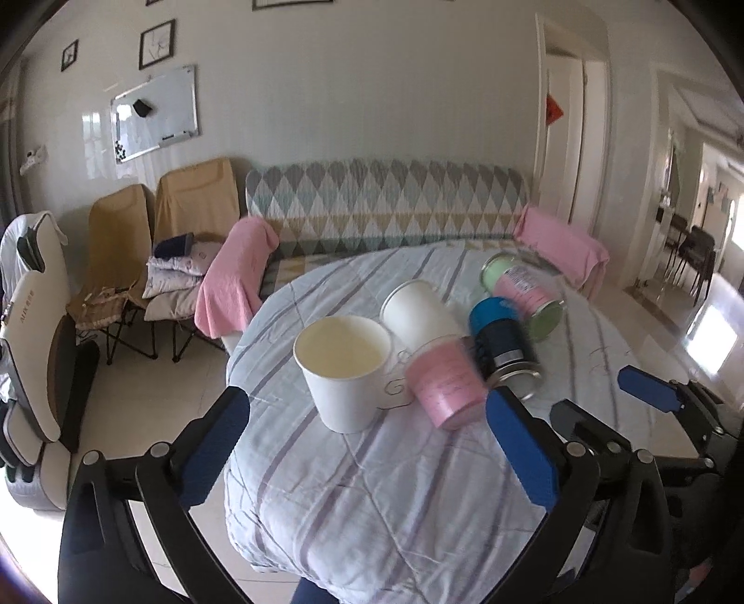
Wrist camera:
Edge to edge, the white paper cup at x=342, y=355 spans 6.3 cm.
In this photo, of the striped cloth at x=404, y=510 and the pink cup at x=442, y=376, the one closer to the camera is the striped cloth.
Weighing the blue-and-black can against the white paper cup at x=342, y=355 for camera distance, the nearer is the white paper cup.
